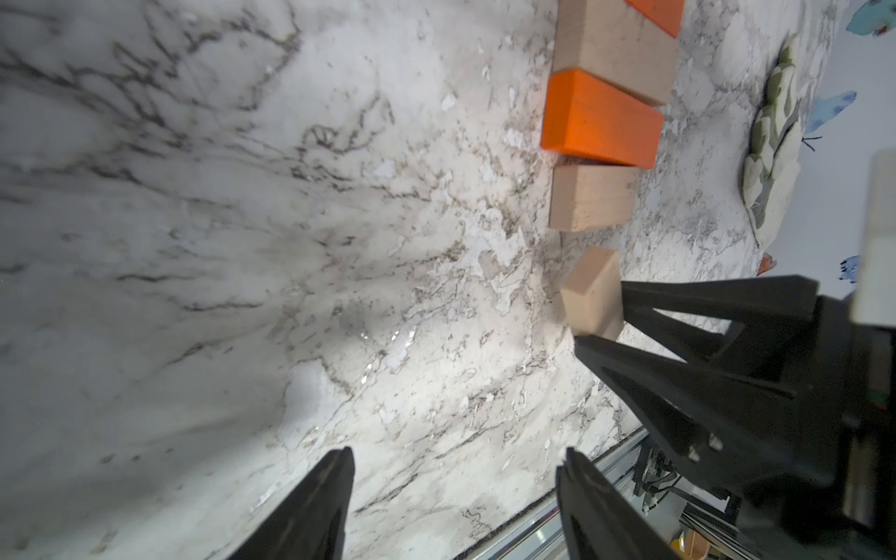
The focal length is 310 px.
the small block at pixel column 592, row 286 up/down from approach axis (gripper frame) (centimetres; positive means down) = -2.2
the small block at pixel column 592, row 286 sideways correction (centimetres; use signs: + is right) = +6.5
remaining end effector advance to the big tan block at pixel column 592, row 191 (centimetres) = 9.5
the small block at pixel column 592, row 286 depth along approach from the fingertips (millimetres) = 67
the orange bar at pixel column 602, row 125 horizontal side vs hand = right
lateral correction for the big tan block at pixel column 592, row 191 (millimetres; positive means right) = +69
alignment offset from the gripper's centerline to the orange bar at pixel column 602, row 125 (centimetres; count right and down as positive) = (+7.0, -8.4)
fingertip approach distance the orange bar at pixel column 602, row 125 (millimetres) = 100
